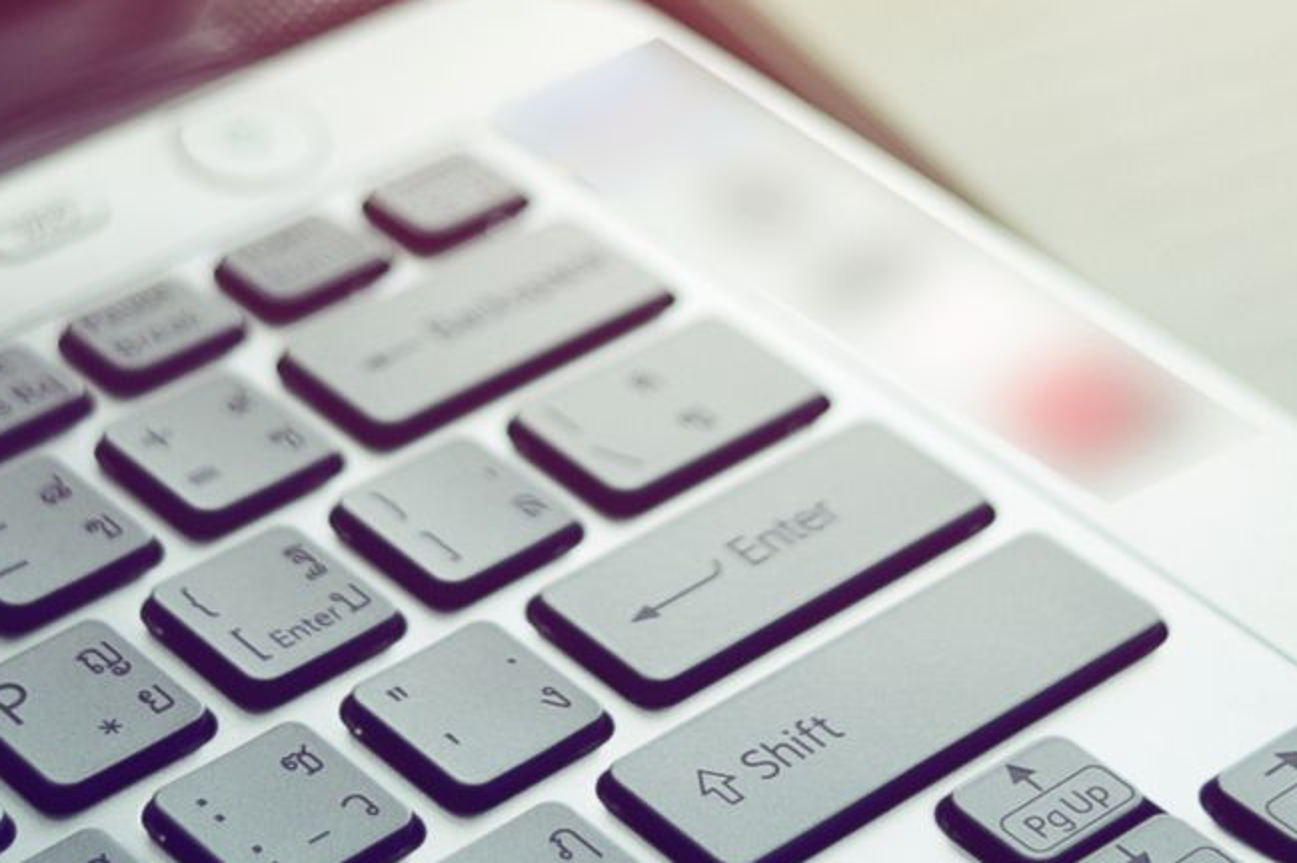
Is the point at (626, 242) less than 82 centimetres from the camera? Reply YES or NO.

YES

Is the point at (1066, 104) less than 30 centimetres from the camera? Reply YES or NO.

NO

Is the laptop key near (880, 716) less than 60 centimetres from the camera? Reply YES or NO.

YES

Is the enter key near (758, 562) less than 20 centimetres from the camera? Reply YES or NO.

NO

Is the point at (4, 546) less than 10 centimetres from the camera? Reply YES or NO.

NO

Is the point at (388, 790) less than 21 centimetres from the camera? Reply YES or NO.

NO

